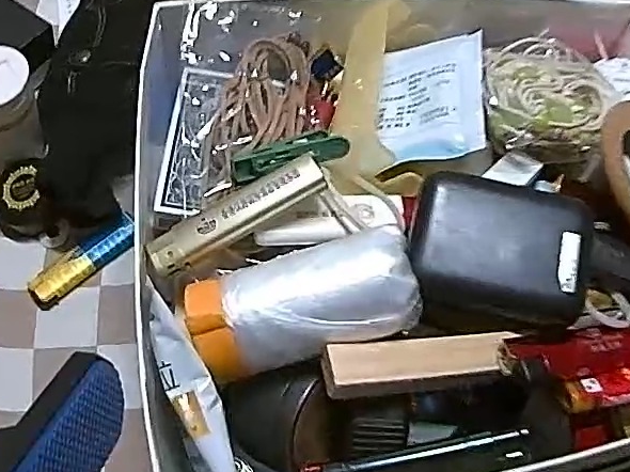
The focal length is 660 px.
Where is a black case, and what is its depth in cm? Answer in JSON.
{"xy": [499, 256], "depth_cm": 26.5}
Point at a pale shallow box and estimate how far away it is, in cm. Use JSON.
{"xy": [190, 29], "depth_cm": 32.4}
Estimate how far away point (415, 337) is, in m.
0.26
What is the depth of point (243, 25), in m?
0.34
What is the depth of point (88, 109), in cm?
37.4
